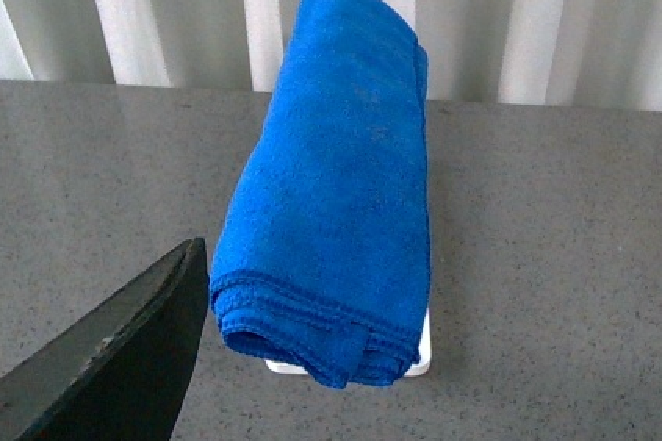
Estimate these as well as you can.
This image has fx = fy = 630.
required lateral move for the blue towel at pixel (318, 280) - Left.
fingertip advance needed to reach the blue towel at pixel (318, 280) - 5in.
